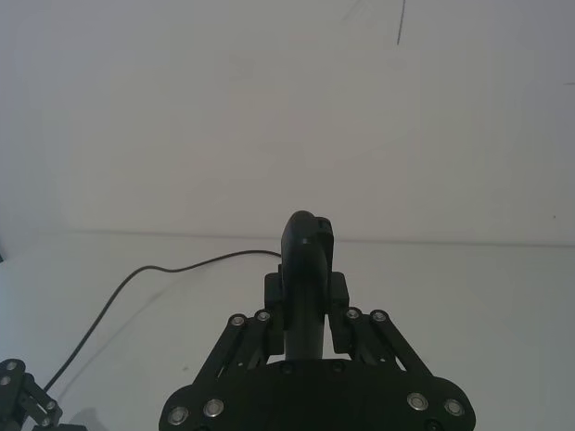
depth at pixel (x=436, y=315) (m)	0.45
depth at pixel (x=465, y=46) (m)	0.49
depth at pixel (x=195, y=80) (m)	0.60
depth at pixel (x=49, y=338) (m)	0.49
depth at pixel (x=504, y=94) (m)	0.50
depth at pixel (x=207, y=85) (m)	0.60
distance between pixel (x=455, y=306) and pixel (x=465, y=46) (m)	0.35
